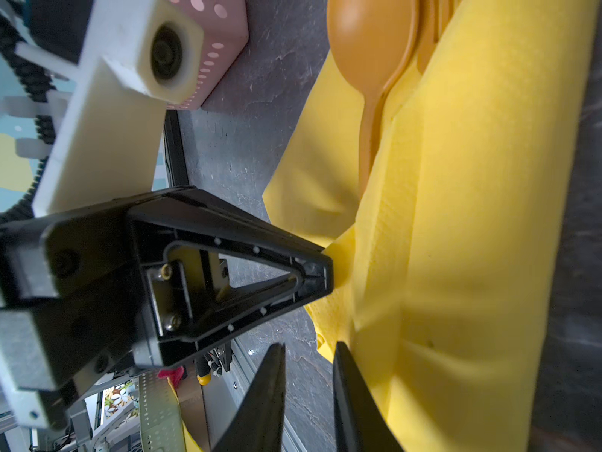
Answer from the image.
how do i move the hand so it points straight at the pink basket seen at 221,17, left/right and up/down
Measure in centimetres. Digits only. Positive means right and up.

[-6.0, 12.5]

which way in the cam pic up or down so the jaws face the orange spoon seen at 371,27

up

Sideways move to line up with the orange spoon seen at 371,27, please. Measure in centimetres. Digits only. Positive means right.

2.5

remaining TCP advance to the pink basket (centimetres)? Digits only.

16.1

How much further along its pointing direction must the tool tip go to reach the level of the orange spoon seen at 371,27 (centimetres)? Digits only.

5.0

